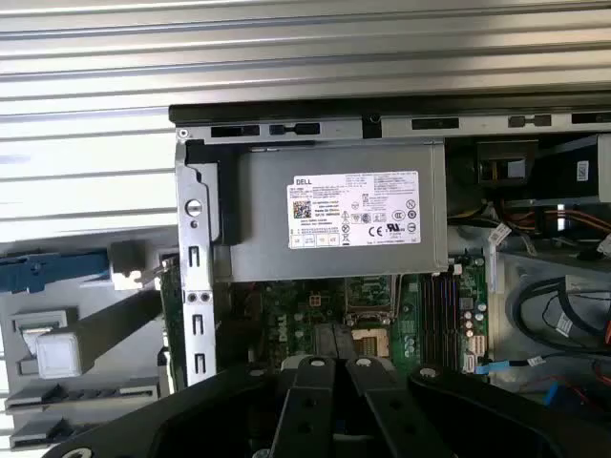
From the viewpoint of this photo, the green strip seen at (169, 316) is 30.3 centimeters away.
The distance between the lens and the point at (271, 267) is 22.3 centimeters.
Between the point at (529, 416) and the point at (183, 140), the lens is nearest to the point at (529, 416).
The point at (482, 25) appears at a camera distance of 36.9 centimeters.
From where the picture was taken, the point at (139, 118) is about 37.2 centimeters away.
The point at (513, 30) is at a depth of 36.9 centimeters.
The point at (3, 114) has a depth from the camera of 37.1 centimeters.
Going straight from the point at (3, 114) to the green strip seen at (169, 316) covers 27.4 centimeters.
